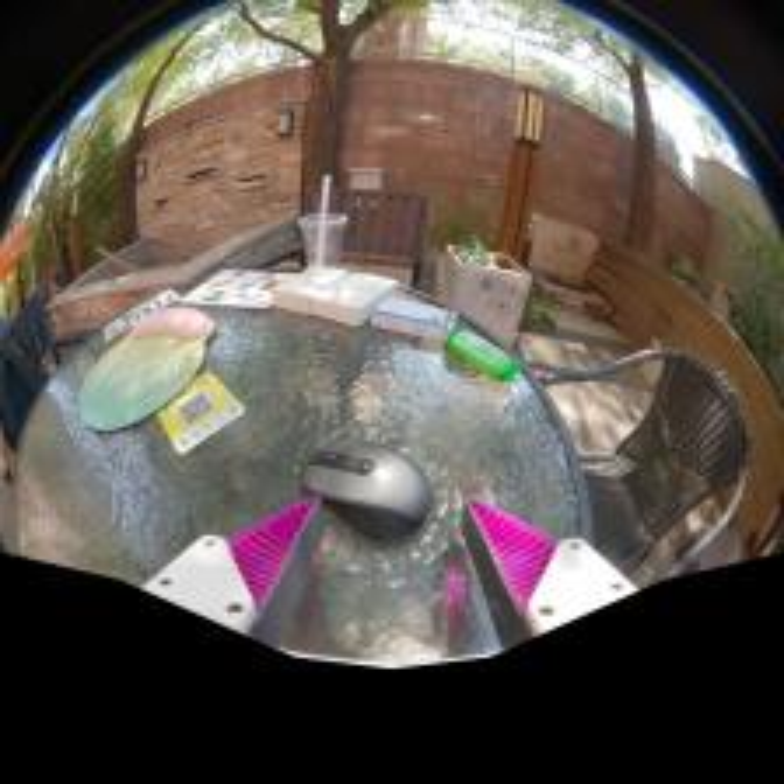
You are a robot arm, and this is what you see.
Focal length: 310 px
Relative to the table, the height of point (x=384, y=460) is 28 mm.
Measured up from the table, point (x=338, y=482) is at 24 mm.
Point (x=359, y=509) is 24 mm above the table.
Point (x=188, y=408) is 0 mm above the table.
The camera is 201 mm above the table.
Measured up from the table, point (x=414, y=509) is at 23 mm.
